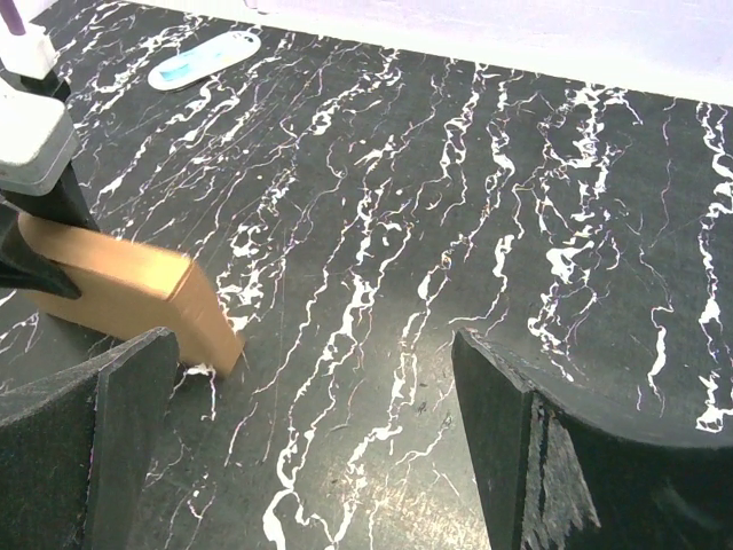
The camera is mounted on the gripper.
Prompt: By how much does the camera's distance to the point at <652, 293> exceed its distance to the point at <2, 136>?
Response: 23.8 centimeters

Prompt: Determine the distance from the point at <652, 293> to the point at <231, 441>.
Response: 38.0 centimeters

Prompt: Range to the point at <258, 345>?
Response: 42.7 centimeters

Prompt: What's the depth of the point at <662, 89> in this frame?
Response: 61.0 centimeters

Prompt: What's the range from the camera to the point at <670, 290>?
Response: 45.0 centimeters

